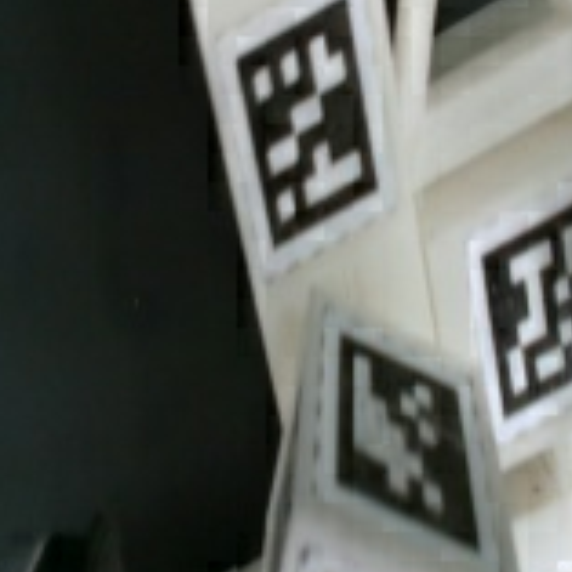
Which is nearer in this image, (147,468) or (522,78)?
(522,78)

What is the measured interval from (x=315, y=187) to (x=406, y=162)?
1.6 centimetres

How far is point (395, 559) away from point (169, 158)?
0.460 ft

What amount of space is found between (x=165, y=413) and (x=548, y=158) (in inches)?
5.99

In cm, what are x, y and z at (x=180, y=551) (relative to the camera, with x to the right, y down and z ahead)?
(-4.0, 5.8, 22.7)

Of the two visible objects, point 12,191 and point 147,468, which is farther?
point 147,468

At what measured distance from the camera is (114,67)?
0.19 m

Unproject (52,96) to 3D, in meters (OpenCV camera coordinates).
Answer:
(-0.073, -0.034, 0.188)

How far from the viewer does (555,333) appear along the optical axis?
0.10m

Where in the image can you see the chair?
(464, 300)

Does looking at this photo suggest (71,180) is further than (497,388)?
Yes

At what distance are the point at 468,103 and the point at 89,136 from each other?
13.0cm

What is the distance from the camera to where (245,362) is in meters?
0.21

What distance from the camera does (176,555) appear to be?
22.8 cm

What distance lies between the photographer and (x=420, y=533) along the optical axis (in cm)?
7.5

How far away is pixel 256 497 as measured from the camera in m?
0.22

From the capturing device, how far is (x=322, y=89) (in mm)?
97

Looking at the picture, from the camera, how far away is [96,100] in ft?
0.62
